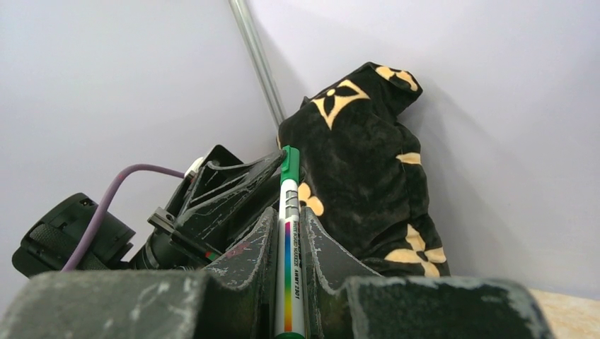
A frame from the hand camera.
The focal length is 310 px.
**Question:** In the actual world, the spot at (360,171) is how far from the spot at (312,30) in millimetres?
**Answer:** 422 millimetres

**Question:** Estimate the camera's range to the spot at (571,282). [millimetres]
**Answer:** 590 millimetres

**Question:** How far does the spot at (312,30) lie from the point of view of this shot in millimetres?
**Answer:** 796 millimetres

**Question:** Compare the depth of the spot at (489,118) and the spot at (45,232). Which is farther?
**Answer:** the spot at (489,118)

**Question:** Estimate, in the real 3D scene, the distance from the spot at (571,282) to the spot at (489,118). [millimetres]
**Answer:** 359 millimetres

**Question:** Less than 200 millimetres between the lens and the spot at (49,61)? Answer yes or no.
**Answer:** no

